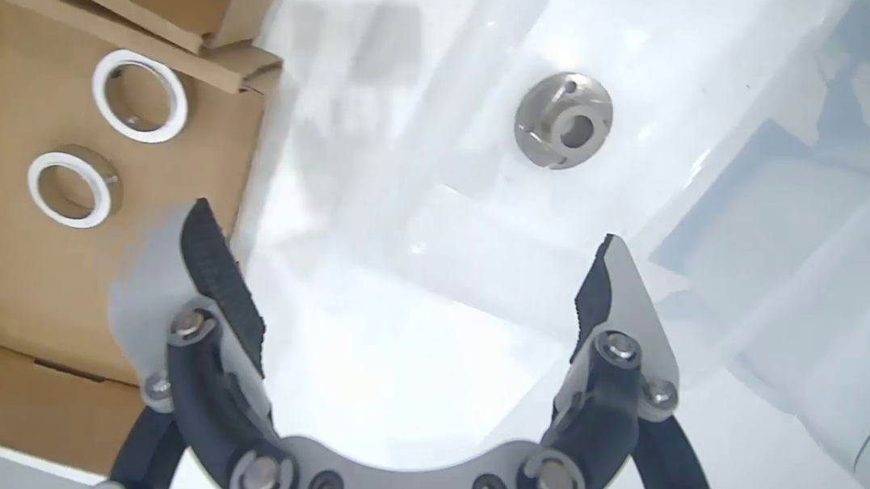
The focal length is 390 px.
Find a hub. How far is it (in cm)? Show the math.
Location: (563, 117)
Edge pixels: (522, 153), (604, 88)
Span in the image = √((604 - 522)² + (153 - 88)²) = 105 px
True span ≈ 5.8 cm
Distance from the camera = focal length × true span / span in the image = 390 × 5.8 / 105 = 21.5 cm
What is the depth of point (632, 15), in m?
0.206
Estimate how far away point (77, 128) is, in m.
0.218
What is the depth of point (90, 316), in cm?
28.5
